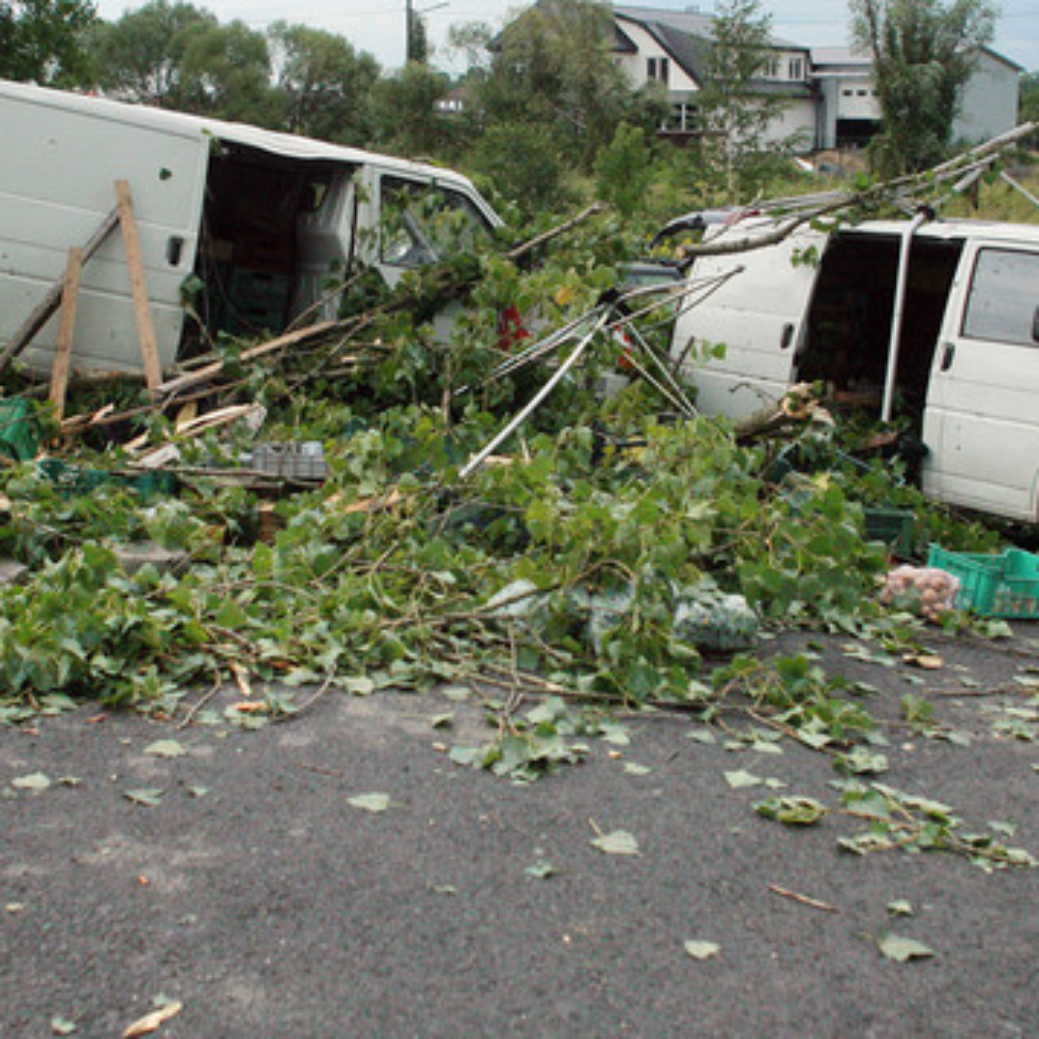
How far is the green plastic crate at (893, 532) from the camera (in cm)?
759.4
